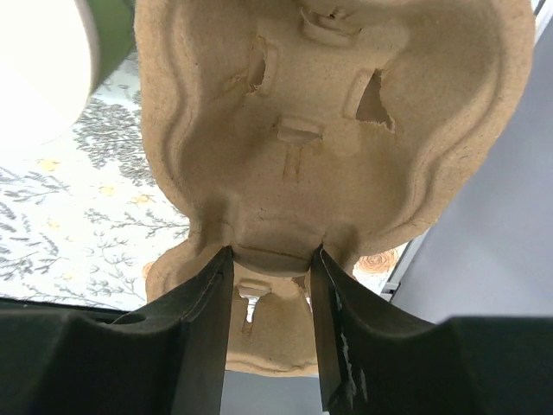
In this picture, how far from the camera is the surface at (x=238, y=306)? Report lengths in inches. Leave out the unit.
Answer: 7.4
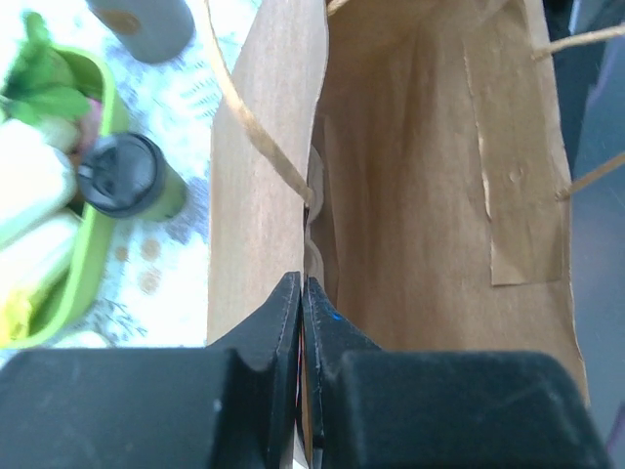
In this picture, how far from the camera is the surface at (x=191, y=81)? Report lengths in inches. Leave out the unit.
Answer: 20.4
